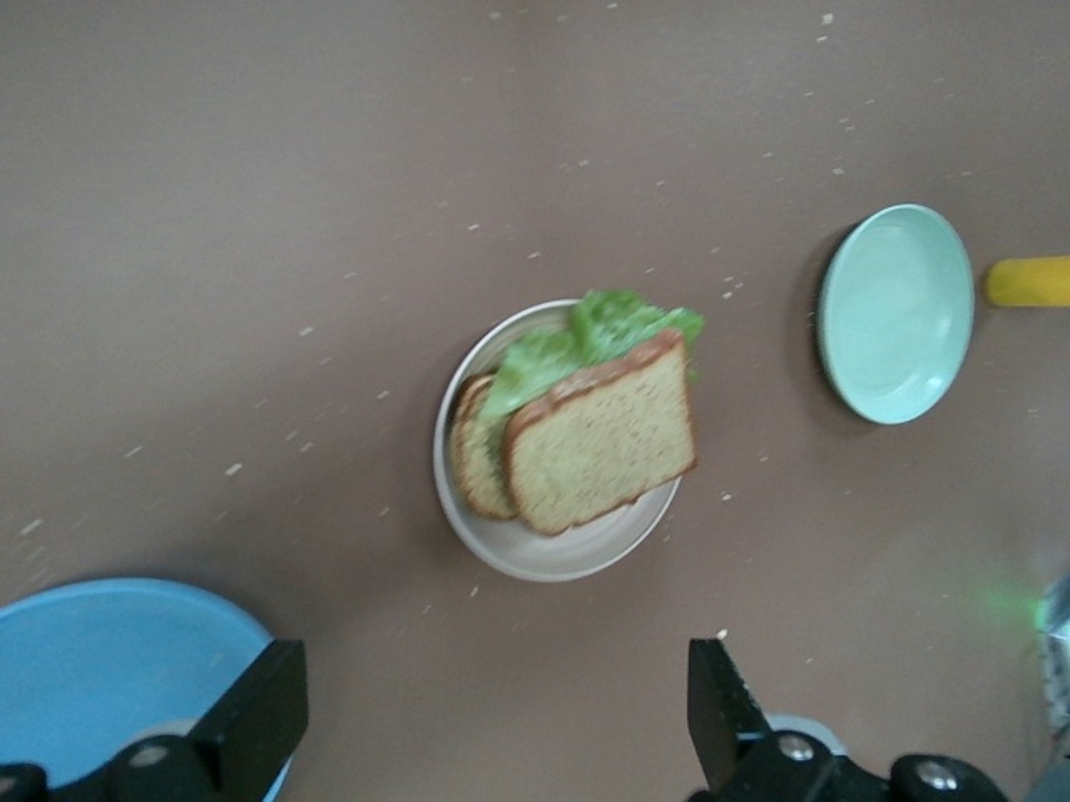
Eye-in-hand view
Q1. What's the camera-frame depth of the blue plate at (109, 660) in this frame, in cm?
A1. ~36.5 cm.

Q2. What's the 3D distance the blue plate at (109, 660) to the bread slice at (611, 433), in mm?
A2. ~327 mm.

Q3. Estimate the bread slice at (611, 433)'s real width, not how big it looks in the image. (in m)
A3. ~0.143 m.

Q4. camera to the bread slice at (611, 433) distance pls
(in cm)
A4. ~43.8 cm.

